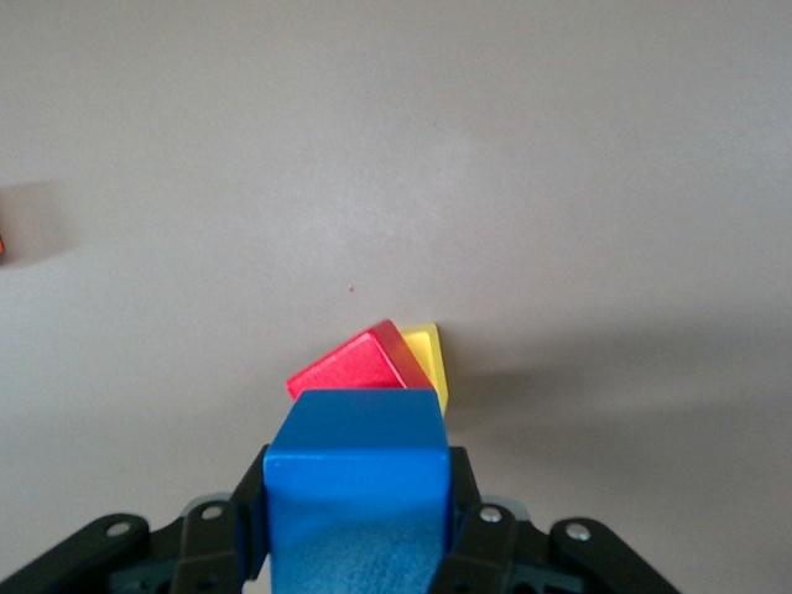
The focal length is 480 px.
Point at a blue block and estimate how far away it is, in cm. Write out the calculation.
Position in the image: (359, 458)
Edges: (266, 491), (449, 491)
Apparent size = 449 - 266 = 183 px
Physical size ≈ 4.9 cm
Distance = focal length * physical size / apparent size = 480 * 4.9 / 183 = 12.9 cm
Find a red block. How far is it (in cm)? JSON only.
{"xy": [375, 359], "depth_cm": 19.6}
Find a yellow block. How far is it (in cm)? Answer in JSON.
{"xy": [422, 339], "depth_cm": 25.8}
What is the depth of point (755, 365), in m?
0.277
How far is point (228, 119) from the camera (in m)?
0.314
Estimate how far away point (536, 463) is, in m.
0.298
